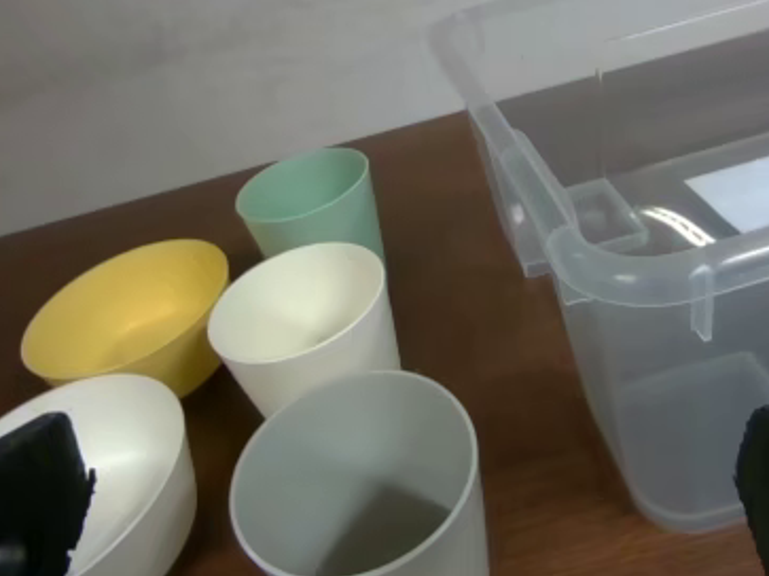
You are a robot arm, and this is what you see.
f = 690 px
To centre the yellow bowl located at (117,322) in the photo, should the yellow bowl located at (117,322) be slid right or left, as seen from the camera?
right

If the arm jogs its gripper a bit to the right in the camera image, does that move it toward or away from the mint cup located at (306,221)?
away from

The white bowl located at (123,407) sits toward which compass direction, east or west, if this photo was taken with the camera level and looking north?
west

